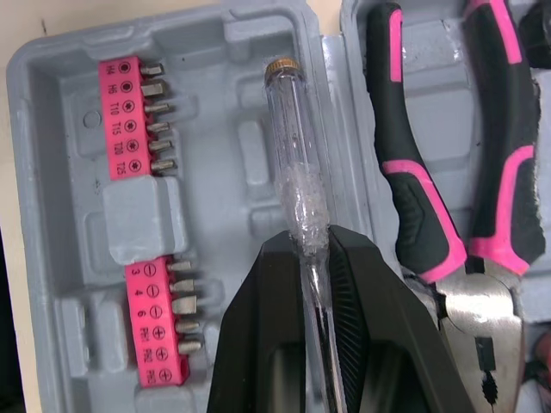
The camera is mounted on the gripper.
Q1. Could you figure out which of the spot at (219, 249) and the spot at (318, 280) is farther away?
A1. the spot at (219, 249)

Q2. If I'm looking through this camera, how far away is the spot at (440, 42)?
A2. ~13.3 cm

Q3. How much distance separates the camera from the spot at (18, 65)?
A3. ~12.5 cm

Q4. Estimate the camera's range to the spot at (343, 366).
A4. ~7.5 cm

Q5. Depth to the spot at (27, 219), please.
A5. ~12.5 cm

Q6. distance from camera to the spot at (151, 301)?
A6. ~12.6 cm

